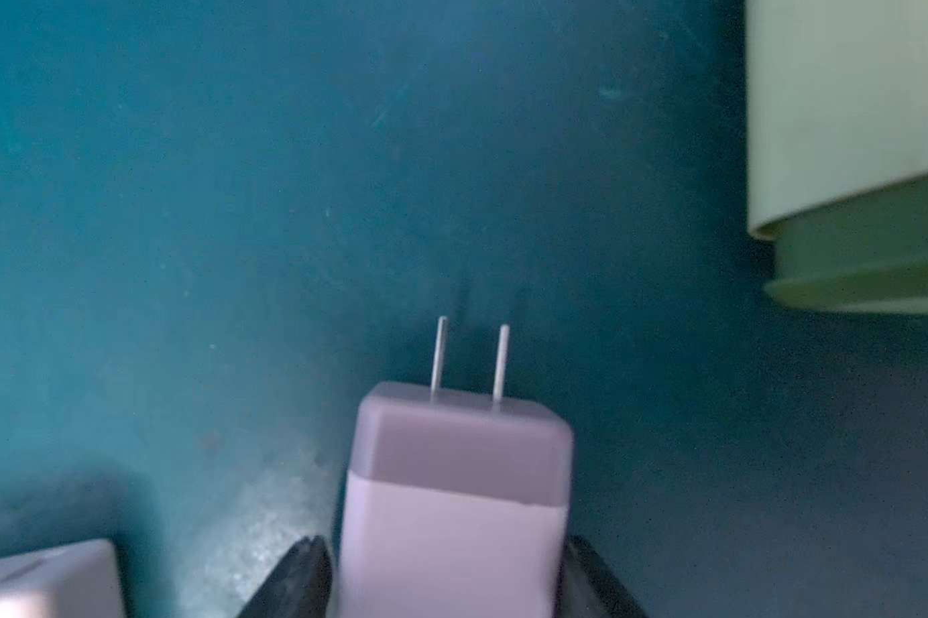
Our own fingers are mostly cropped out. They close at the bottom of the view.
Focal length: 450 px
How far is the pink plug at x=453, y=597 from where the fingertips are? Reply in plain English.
Right now, the pink plug at x=453, y=597 is 1.5 cm from the gripper tips.

